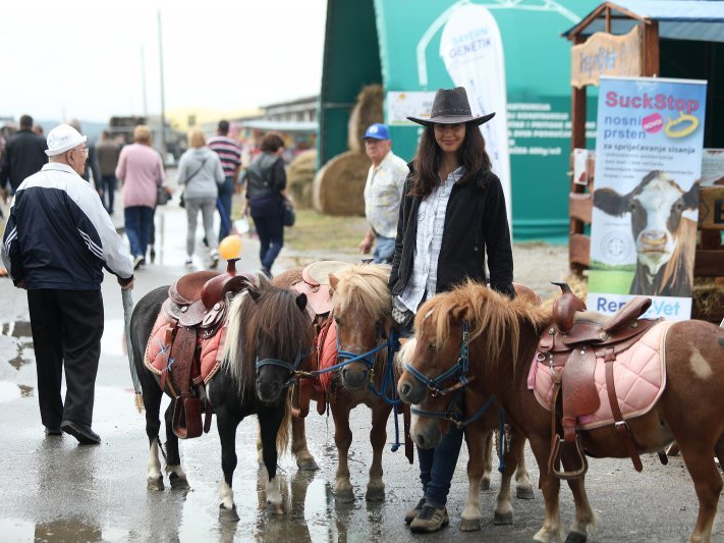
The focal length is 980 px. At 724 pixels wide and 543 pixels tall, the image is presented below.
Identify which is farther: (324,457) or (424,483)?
(324,457)

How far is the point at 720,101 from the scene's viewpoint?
12.8 meters

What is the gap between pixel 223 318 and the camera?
545 centimetres

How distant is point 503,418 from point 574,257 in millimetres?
5779

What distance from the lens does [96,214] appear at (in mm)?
6423

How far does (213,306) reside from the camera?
554 centimetres

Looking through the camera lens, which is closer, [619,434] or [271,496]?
[619,434]

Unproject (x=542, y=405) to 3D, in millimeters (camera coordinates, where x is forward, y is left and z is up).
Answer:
(4591, -843, -629)

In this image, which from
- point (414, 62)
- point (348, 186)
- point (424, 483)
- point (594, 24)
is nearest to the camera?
point (424, 483)

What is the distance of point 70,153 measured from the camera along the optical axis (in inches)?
258

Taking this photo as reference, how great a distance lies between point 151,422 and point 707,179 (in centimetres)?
534

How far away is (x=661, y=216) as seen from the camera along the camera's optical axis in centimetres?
807

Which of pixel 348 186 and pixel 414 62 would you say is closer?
pixel 414 62

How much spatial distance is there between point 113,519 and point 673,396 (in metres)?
2.93

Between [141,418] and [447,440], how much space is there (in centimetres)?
315

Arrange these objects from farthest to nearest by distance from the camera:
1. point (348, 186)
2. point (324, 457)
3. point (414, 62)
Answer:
point (348, 186) → point (414, 62) → point (324, 457)

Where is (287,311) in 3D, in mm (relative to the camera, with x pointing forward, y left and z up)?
(4953, 375, -200)

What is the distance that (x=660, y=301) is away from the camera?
8.12 meters

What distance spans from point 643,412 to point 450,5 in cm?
1345

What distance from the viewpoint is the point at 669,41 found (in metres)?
12.7

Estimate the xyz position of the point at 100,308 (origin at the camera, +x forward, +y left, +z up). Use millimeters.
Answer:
(6622, 1767, -247)

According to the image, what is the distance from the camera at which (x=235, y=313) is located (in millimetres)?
5136

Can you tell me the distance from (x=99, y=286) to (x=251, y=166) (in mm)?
6297
